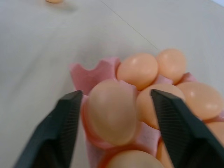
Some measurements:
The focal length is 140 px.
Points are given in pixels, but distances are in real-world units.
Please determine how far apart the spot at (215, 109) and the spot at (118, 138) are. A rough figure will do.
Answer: 4 inches
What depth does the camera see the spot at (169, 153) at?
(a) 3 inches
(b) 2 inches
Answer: a
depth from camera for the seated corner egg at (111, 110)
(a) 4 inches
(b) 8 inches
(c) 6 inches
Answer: a
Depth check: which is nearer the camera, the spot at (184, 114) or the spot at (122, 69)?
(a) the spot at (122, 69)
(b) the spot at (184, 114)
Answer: b
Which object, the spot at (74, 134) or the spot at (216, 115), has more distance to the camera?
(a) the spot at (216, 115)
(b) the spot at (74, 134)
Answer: a
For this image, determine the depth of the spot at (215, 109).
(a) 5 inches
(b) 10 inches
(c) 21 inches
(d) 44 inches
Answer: a
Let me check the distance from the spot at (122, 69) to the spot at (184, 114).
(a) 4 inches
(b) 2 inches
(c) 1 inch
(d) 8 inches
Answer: a
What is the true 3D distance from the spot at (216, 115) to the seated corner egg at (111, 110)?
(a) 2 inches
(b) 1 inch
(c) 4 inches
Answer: c
